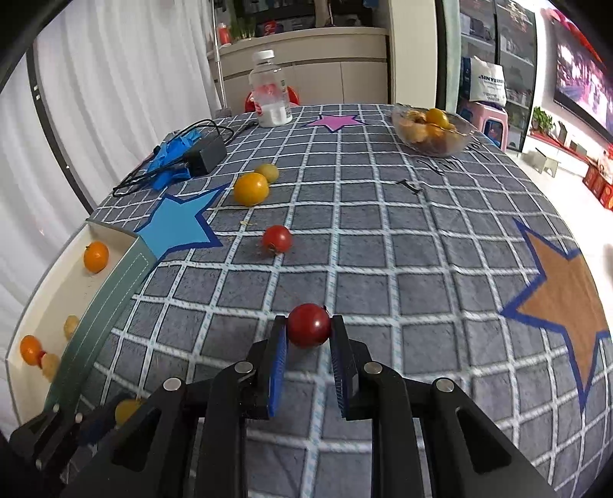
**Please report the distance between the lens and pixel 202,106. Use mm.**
1159 mm

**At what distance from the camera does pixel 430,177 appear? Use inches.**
9.2 in

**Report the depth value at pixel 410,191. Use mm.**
220 mm

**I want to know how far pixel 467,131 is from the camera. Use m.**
0.243 m

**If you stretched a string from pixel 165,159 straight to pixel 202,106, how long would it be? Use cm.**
125.7 cm

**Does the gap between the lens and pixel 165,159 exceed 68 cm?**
nope

